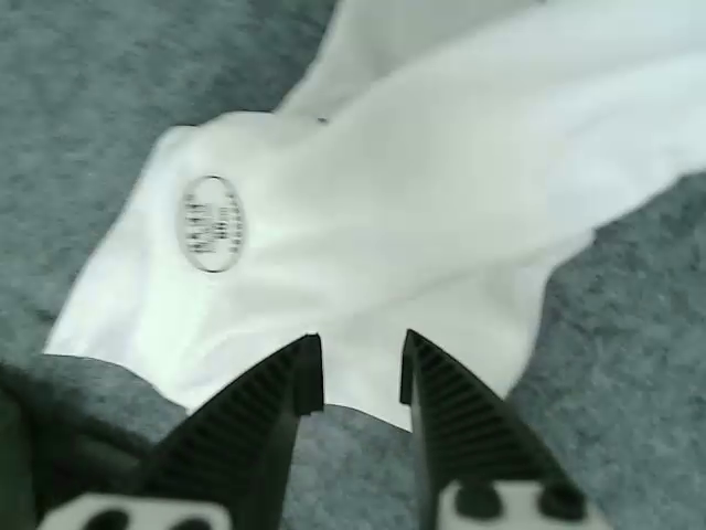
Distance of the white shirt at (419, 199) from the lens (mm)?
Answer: 194
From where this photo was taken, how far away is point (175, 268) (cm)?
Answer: 21
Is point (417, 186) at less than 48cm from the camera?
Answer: Yes
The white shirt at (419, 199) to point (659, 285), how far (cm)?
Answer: 10
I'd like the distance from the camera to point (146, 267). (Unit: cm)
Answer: 21
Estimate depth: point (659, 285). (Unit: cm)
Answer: 20
